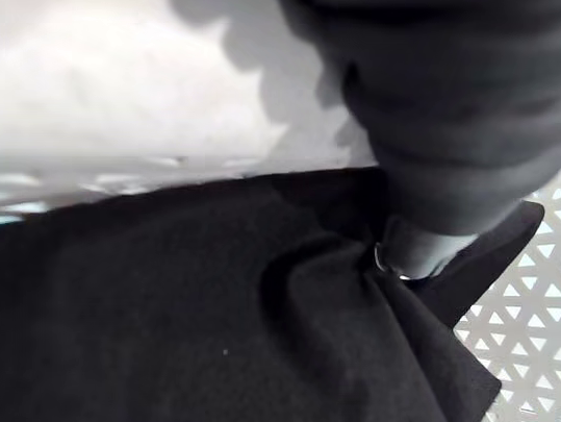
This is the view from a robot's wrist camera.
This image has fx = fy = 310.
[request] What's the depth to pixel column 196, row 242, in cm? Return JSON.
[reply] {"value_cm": 8.3}
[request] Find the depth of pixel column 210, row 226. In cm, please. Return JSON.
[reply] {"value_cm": 8.5}
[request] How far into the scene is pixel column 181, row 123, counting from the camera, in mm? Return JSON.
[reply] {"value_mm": 61}
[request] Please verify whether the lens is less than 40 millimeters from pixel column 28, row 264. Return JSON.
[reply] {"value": false}
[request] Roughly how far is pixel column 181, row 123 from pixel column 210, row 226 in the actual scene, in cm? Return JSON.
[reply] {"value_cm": 3.2}
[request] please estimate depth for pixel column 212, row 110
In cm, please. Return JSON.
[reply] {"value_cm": 6.3}
